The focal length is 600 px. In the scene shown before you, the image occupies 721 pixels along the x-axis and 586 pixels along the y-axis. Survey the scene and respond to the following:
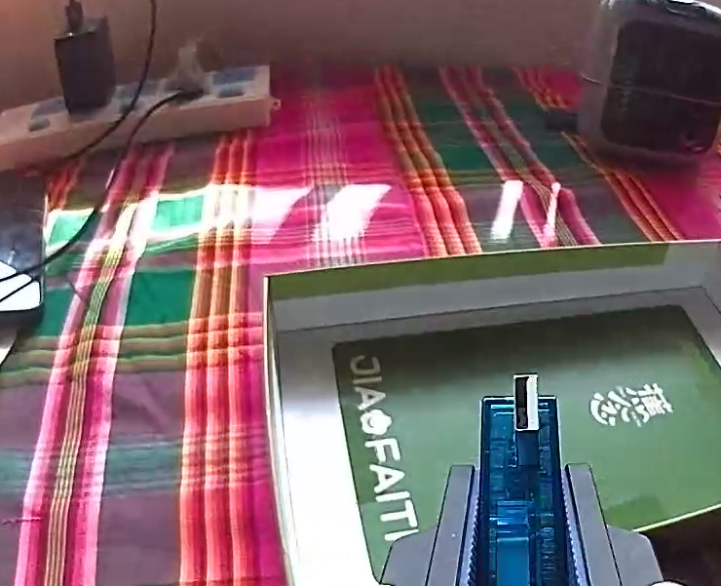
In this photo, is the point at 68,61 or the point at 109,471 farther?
the point at 68,61

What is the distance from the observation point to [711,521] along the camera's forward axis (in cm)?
17.7

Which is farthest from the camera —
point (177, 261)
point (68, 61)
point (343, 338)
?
point (68, 61)

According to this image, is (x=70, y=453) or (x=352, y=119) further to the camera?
(x=352, y=119)

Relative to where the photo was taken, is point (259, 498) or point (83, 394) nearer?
point (259, 498)

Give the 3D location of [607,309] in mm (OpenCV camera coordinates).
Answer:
(127, 8, 293)

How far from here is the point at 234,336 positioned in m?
0.286

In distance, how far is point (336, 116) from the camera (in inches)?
18.49

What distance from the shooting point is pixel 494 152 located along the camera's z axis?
42.7 cm

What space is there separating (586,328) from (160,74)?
18.11 inches

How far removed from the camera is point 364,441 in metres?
0.239

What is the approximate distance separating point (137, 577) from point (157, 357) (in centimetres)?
10.9

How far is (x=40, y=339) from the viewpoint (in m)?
0.288

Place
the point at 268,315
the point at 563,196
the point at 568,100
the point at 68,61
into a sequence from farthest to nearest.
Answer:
the point at 568,100
the point at 68,61
the point at 563,196
the point at 268,315

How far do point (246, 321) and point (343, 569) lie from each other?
0.137 m

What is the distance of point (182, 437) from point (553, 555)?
0.611 feet

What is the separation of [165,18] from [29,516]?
0.453 meters

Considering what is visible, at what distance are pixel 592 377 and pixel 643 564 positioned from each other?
0.642ft

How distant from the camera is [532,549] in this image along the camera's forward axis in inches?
3.79

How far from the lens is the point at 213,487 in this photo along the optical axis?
0.742 feet

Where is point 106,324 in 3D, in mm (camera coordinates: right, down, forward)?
(-133, 14, 292)

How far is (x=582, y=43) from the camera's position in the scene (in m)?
0.545

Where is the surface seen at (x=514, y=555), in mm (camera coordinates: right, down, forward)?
(26, 47, 97)
